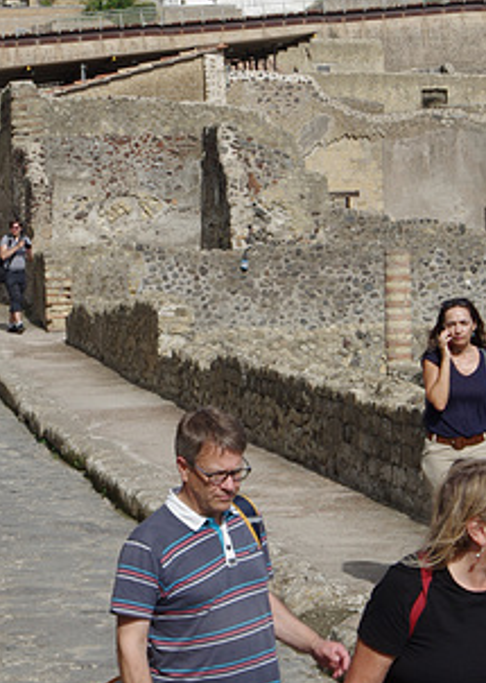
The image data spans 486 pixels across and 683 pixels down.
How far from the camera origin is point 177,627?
4393mm

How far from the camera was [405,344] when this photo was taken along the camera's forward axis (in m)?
20.9

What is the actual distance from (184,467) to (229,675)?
529 mm

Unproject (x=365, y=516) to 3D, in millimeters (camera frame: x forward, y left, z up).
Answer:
(11380, -784, -1127)

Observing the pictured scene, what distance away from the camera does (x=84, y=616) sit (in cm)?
872

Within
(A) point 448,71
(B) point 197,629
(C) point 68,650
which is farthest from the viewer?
(A) point 448,71

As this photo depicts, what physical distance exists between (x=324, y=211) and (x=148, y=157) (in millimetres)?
3432

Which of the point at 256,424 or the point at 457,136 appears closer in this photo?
the point at 256,424

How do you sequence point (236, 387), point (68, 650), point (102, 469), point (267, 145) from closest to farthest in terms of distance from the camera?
point (68, 650) < point (102, 469) < point (236, 387) < point (267, 145)

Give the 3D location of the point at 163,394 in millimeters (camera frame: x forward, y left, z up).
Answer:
(18161, 815, -547)

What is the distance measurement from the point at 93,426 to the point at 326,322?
9.75 meters

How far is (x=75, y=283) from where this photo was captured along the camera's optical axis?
25.5m

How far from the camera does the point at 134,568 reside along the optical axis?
14.3ft

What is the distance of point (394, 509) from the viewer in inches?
456

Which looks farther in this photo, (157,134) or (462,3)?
(462,3)

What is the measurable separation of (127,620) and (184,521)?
0.94 feet

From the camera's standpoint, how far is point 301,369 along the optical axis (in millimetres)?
14528

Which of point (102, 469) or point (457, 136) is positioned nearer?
point (102, 469)

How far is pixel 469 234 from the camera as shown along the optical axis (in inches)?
1041

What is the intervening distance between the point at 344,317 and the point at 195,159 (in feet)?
21.5

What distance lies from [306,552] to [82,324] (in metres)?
13.1

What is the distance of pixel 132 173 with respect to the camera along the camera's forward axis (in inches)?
1194

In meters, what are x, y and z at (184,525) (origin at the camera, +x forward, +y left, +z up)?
(4.44, 0.15, -0.46)
